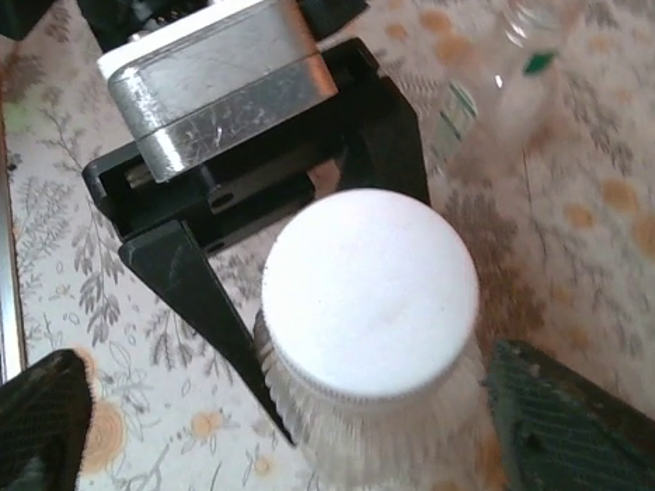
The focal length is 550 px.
### Would a rightward swipe starting at the white bottle @ column 495, row 101, as seen by the camera, head toward the white cap @ column 370, row 288?
no

### Pushing it away from the image centre, which direction does the white bottle @ column 495, row 101 go: right or left?
right

